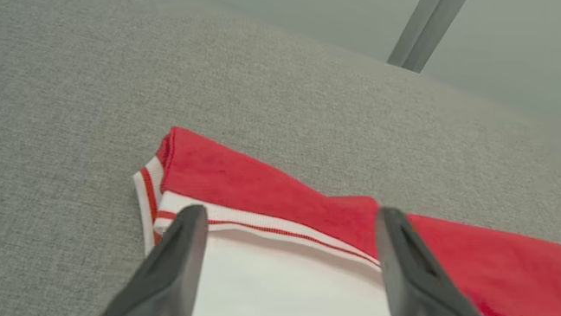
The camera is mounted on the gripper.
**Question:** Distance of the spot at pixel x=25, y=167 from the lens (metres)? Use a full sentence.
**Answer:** The spot at pixel x=25, y=167 has a depth from the camera of 0.202 metres.

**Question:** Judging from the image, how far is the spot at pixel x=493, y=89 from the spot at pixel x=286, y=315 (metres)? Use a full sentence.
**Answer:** A string stretched from the spot at pixel x=493, y=89 to the spot at pixel x=286, y=315 would measure 0.779 metres.

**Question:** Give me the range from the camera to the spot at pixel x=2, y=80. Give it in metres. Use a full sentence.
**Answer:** The photo places the spot at pixel x=2, y=80 at a depth of 0.240 metres.

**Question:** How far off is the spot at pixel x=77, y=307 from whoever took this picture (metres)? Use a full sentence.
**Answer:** Looking through the camera, the spot at pixel x=77, y=307 is about 0.163 metres away.

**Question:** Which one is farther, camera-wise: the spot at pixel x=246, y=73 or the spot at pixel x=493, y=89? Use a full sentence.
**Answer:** Out of the spot at pixel x=246, y=73 and the spot at pixel x=493, y=89, the one further from the camera is the spot at pixel x=493, y=89.

